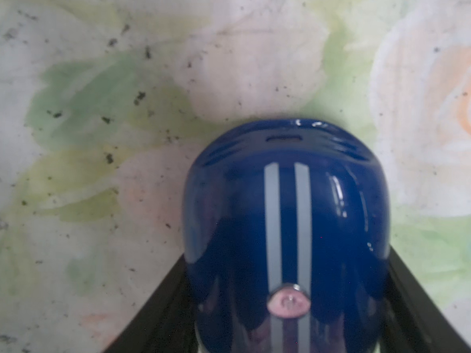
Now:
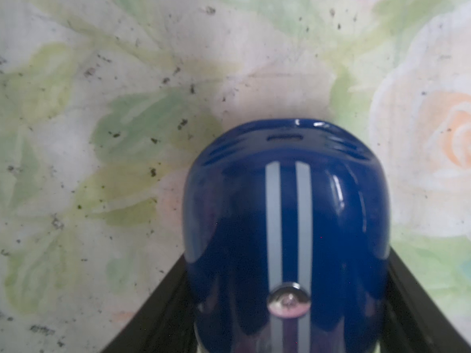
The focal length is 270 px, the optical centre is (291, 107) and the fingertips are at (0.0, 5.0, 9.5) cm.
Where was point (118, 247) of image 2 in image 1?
[78, 246]
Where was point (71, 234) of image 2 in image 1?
[19, 234]
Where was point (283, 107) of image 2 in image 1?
[264, 72]
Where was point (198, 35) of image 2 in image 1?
out of view
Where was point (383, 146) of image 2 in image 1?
[387, 116]
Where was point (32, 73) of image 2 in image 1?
out of view
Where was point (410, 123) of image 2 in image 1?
[419, 87]
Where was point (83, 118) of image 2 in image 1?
[12, 95]
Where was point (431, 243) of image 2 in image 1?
[438, 224]
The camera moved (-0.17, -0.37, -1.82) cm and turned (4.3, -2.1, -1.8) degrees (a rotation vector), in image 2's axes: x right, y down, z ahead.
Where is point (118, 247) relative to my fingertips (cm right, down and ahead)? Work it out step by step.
Match in image 1: (78, 246)
Lens distortion: small
With the camera's turn undone = (78, 246) rotated by (-4.3, 2.1, 1.8) degrees = (81, 261)
Disparity in x = 81 - 118 = -37 px
Pixels from centre = 81 - 291 = -210 px
Depth = (focal length * move right - pixels from centre * move ahead) / disparity = (270 * (-0.17) - (-210) * (-1.82)) / (-37) = (-45.9 - 382.2) / (-37) = -428.1 / (-37) = 11.6 cm
Right of the camera: about -7.4 cm
Down from the camera: about 5.7 cm
Offset = (right, down, depth) - fingertips = (-7.4, 5.7, 11.6) - (0.0, 5.0, 9.5) = (-7.4, 0.7, 2.1) cm
Between the fingers? no
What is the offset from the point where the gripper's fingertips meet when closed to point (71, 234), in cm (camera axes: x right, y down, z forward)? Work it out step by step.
Match in image 1: (19, 234)
Lens distortion: small
With the camera's turn undone = (19, 234) rotated by (-4.3, 2.1, 1.8) degrees = (25, 246)
Disparity in x = 25 - 71 = -46 px
Pixels from centre = 25 - 291 = -266 px
Depth = (focal length * move right - pixels from centre * move ahead) / disparity = (270 * (-0.17) - (-266) * (-1.82)) / (-46) = (-45.9 - 484.12) / (-46) = -530.02 / (-46) = 11.5 cm
Right of the camera: about -9.4 cm
Down from the camera: about 5.1 cm
Offset = (right, down, depth) - fingertips = (-9.4, 5.1, 11.5) - (0.0, 5.0, 9.5) = (-9.4, 0.1, 2.0) cm
Between the fingers? no
